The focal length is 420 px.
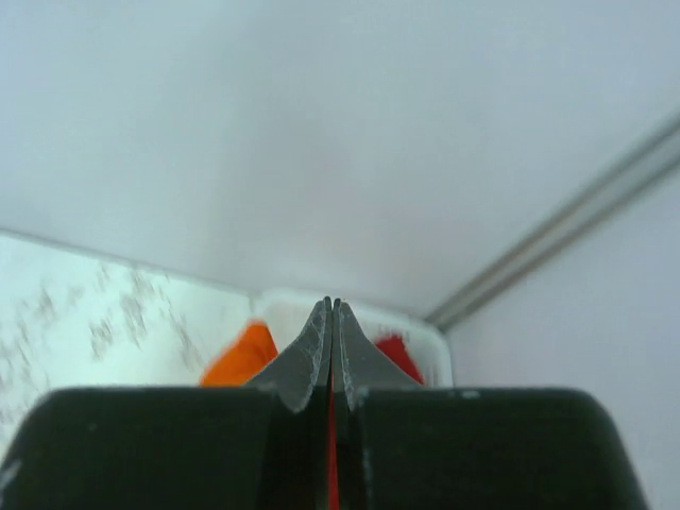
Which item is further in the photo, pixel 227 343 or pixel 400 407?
pixel 227 343

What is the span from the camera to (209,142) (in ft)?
1.256

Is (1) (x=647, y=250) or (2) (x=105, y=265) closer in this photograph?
(1) (x=647, y=250)

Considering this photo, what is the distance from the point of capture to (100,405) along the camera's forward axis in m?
0.034

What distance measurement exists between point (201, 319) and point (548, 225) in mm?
449

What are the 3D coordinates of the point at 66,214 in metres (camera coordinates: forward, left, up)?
(0.501, 0.331, 0.051)

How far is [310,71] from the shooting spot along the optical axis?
0.314m

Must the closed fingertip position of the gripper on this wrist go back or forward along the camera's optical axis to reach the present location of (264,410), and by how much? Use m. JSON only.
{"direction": "back", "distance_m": 0.114}

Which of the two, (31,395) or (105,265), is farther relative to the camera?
(105,265)

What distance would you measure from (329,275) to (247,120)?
246 mm

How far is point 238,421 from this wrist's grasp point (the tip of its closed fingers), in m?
0.117

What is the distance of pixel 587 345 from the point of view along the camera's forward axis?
0.360 meters

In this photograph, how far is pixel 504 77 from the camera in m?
0.301

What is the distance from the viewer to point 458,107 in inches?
12.82

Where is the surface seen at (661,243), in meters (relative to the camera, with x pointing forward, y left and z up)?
(0.319, -0.251, 0.009)

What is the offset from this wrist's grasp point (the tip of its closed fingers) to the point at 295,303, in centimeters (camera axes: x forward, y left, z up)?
(37.0, 5.1, -3.8)

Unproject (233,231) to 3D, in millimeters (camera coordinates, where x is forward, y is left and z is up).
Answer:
(490, 124, 29)

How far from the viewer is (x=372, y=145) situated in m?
0.364

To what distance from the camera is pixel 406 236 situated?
0.464 m

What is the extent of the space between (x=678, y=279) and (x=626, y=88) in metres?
0.144

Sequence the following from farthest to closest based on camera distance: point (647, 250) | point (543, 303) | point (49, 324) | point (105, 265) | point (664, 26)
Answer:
point (105, 265) → point (49, 324) → point (543, 303) → point (647, 250) → point (664, 26)

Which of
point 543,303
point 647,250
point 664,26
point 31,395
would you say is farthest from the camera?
point 31,395

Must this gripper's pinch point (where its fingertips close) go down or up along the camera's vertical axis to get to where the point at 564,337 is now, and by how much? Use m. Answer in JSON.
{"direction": "down", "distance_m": 0.055}

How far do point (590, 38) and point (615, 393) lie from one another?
0.262 m

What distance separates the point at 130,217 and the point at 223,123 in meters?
0.207

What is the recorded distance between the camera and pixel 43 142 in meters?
0.408

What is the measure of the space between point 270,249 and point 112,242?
0.710 feet
